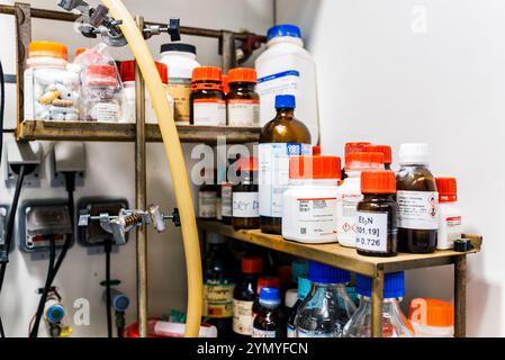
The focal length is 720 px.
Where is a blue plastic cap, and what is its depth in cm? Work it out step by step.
Location: (388, 285)
Opposite edges: (355, 286), (404, 285)
Size in the image = sqrt((404 - 355)^2 + (286 - 285)^2) = 49 px
Actual size: about 6.3 cm
Distance = focal length * actual size / size in the image = 720 * 6.3 / 49 = 92.6 cm
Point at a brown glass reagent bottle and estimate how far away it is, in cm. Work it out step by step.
Location: (276, 154)
Opposite edges: (265, 232), (290, 96)
Size in the image = sqrt((290 - 265)^2 + (232 - 96)^2) = 138 px
Actual size: about 21.2 cm
Distance = focal length * actual size / size in the image = 720 * 21.2 / 138 = 110.6 cm
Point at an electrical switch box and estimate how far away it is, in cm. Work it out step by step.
Location: (44, 225)
Opposite edges: (19, 243), (68, 207)
Size in the image = sqrt((68 - 19)^2 + (243 - 207)^2) = 61 px
Actual size: about 10.2 cm
Distance = focal length * actual size / size in the image = 720 * 10.2 / 61 = 120.4 cm
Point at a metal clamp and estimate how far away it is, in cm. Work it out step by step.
Location: (131, 221)
Opposite edges: (78, 225), (179, 217)
Size in the image = sqrt((179 - 78)^2 + (225 - 217)^2) = 101 px
Actual size: about 14.5 cm
Distance = focal length * actual size / size in the image = 720 * 14.5 / 101 = 103.4 cm
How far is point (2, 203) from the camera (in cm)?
120.4
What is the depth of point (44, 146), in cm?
123.5
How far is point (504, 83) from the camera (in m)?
0.987
